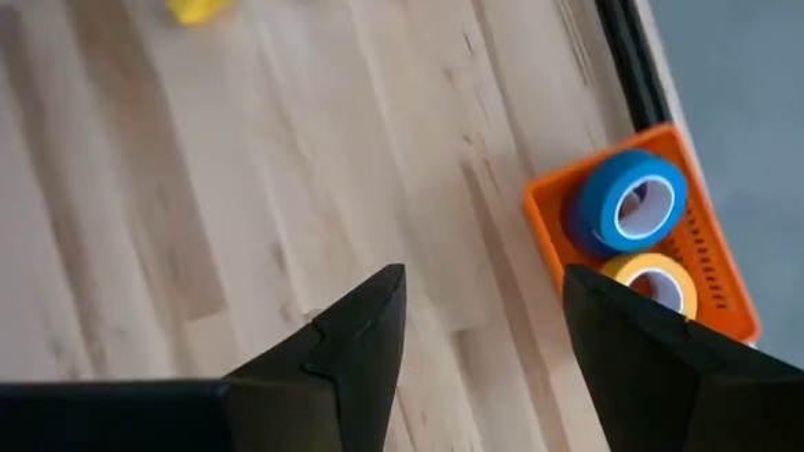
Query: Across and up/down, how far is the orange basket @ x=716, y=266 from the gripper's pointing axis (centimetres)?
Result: Right by 16.5 cm and down by 8.6 cm
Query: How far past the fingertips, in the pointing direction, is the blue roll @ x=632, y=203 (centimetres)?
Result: 16.9 cm
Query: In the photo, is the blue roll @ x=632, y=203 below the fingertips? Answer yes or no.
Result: No
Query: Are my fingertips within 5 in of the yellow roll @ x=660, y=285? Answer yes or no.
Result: No
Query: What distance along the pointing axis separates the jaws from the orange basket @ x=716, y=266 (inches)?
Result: 6.5 in
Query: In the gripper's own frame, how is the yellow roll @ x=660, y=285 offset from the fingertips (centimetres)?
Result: Right by 12.4 cm, down by 9.4 cm and forward by 15.5 cm
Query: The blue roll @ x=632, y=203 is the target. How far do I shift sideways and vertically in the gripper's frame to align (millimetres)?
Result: Right by 104 mm and down by 43 mm
